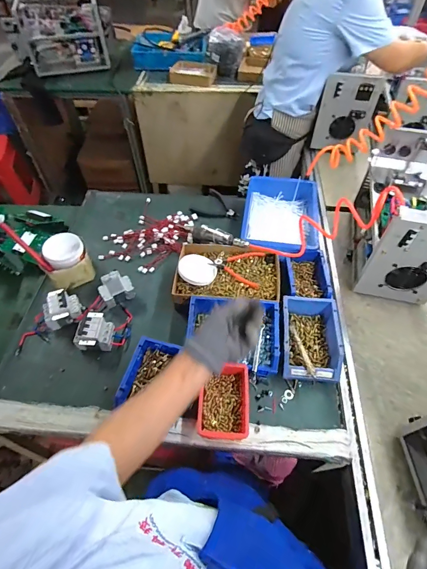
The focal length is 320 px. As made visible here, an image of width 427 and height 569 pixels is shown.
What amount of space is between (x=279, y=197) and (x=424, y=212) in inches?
18.01

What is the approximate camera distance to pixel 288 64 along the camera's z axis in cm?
109.9

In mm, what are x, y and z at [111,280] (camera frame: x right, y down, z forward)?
(-257, -11, 821)

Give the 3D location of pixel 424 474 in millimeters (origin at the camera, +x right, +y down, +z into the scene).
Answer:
(404, 364, 627)

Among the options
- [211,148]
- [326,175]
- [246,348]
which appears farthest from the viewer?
[211,148]

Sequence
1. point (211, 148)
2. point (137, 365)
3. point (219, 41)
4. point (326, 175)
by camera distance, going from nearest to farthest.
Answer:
point (137, 365), point (326, 175), point (219, 41), point (211, 148)

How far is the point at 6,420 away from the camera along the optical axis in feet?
2.223

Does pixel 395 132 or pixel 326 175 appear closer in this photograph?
pixel 395 132

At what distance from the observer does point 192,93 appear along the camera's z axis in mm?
1603

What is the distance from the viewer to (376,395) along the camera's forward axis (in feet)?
2.401

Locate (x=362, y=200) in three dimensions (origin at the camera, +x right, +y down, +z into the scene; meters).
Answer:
(0.467, -0.264, 1.015)

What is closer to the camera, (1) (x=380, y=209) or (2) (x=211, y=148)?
(1) (x=380, y=209)

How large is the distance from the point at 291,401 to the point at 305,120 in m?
1.016

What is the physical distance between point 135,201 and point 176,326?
1.636 ft

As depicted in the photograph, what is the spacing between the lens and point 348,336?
2.698 feet

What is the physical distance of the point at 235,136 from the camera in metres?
1.813

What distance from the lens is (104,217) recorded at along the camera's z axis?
97.7 cm

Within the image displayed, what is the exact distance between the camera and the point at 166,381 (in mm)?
451

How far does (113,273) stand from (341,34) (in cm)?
100.9

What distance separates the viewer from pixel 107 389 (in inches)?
28.22

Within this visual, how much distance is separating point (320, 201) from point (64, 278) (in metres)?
0.819

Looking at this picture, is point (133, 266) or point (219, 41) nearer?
point (133, 266)

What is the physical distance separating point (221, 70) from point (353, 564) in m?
1.883
